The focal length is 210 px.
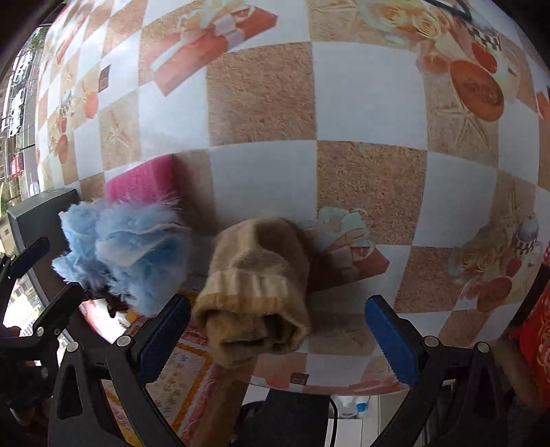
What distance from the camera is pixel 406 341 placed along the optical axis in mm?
65

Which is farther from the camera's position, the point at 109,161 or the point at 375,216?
the point at 109,161

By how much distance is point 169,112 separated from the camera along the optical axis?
11.9 centimetres

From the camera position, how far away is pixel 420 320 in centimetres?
15.0

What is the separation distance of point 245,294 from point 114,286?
10.7 centimetres

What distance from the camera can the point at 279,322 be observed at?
4.00 inches

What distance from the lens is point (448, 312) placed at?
0.461 feet

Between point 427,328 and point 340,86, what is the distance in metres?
0.215

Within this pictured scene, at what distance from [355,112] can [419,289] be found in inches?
5.40

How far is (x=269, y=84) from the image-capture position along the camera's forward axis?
0.102 metres

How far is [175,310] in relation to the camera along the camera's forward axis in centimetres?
9.2

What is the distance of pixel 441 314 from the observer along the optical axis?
143 millimetres

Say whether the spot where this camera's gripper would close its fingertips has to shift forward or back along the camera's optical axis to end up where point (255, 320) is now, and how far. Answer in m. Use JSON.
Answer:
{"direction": "back", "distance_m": 0.038}

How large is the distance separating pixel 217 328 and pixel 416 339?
8.8 centimetres

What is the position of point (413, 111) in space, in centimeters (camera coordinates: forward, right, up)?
(9.0, 8.0, 7.2)

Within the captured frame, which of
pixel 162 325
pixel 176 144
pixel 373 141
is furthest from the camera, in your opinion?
pixel 176 144

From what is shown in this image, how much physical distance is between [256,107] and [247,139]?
0.068ft

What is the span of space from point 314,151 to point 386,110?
0.170ft

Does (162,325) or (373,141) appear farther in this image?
(373,141)

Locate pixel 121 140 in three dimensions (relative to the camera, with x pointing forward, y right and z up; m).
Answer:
(0.135, -0.136, 0.083)

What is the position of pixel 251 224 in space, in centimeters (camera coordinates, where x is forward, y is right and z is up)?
(11.9, -1.5, 0.6)

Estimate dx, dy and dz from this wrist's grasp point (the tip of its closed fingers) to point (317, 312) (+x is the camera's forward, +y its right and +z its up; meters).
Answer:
(0.037, 0.032, -0.028)

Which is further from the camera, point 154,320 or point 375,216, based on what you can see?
point 375,216

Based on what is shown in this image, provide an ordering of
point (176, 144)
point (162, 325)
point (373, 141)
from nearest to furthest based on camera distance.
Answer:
point (162, 325) < point (373, 141) < point (176, 144)

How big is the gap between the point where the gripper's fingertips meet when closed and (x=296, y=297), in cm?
3.2

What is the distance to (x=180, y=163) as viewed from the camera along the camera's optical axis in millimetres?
134

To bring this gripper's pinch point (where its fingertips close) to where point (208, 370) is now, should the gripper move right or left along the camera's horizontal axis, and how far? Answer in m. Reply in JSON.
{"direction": "left", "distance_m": 0.040}
